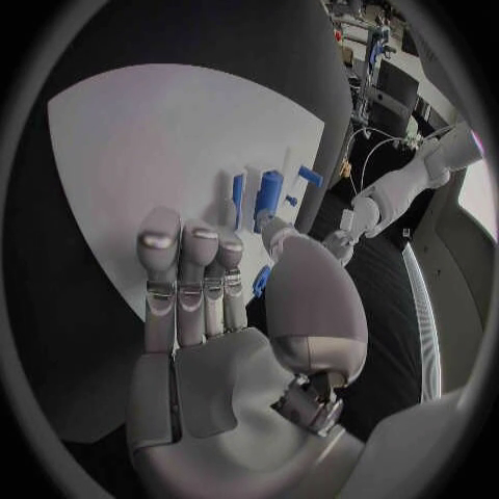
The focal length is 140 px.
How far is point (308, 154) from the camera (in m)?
0.239
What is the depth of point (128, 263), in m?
0.085
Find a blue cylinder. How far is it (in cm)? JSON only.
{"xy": [267, 198], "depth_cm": 14.4}
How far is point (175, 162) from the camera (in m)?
0.083
